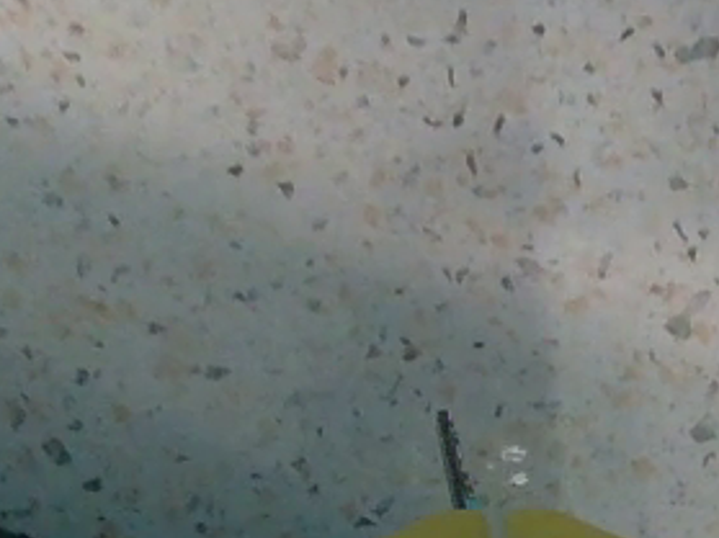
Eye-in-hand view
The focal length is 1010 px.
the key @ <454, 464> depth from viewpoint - 16 cm
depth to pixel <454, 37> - 16 cm
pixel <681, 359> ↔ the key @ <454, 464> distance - 4 cm
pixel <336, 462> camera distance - 16 cm
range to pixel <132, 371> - 17 cm
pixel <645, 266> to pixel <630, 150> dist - 2 cm
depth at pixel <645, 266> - 16 cm
